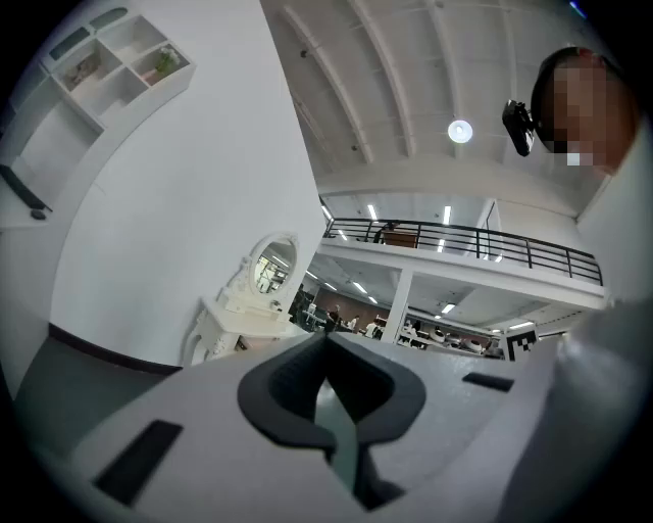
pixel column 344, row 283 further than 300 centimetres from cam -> Yes
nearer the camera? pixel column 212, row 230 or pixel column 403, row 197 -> Pixel column 212, row 230
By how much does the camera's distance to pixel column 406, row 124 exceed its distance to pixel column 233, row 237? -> About 210 centimetres
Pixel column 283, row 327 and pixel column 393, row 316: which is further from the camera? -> Pixel column 393, row 316
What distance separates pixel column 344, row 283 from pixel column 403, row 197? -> About 413 centimetres
